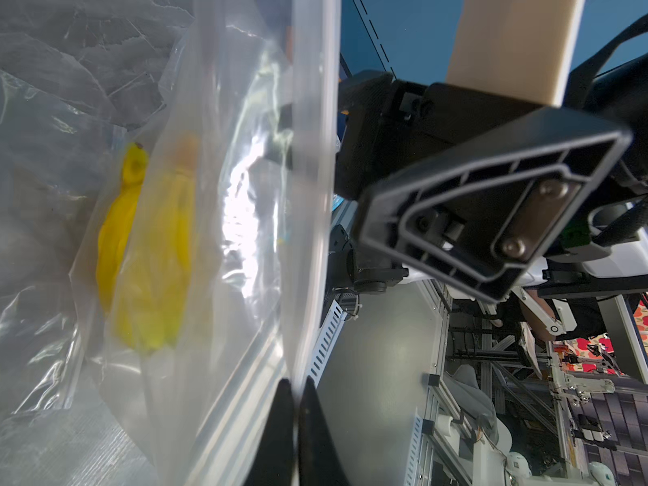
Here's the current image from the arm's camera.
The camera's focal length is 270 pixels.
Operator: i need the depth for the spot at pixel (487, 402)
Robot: The spot at pixel (487, 402) has a depth from the camera of 119.5 cm.
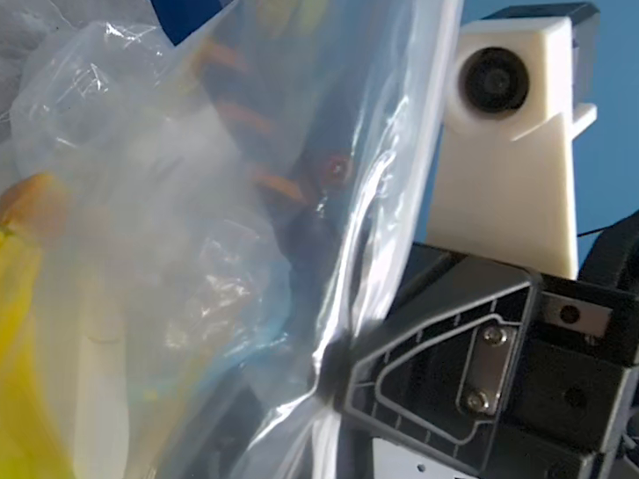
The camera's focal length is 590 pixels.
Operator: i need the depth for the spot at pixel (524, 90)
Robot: The spot at pixel (524, 90) has a depth from the camera of 21.6 cm.
